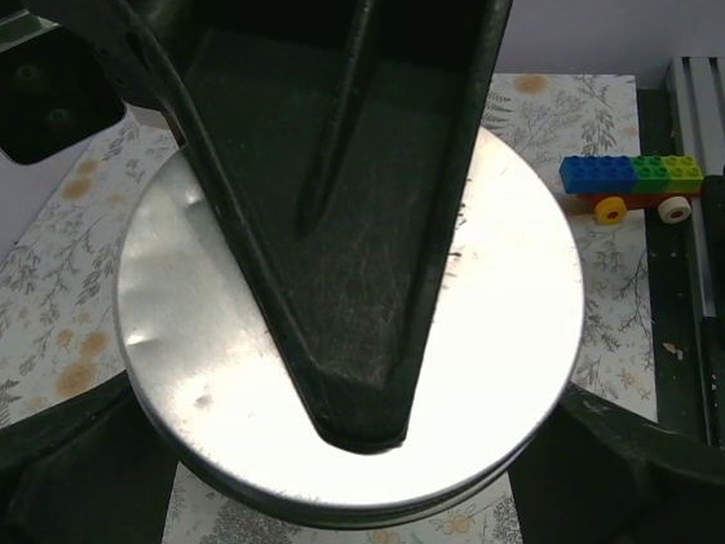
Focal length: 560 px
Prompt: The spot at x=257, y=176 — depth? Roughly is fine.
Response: Somewhere near 100 mm.

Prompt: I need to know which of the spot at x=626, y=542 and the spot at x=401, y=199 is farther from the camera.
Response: The spot at x=401, y=199.

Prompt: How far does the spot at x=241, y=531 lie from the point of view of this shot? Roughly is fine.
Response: Its depth is about 426 mm.

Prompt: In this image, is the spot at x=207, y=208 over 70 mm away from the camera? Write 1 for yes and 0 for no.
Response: 1

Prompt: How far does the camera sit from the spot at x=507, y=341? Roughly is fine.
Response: I'd estimate 91 mm.

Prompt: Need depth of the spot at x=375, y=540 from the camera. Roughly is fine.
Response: Close to 409 mm.

